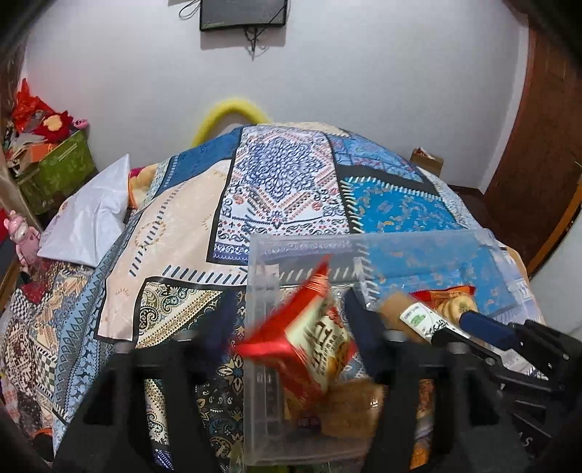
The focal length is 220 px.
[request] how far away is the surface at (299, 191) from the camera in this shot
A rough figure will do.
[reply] The camera is 312 mm from the surface at (299, 191).
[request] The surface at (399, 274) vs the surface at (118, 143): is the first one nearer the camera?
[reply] yes
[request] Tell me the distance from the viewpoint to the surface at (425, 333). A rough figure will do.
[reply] Roughly 136 mm.
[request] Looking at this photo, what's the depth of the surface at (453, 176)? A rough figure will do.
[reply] It's roughly 1432 mm from the lens.
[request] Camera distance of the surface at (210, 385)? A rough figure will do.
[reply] Depth: 155 mm.
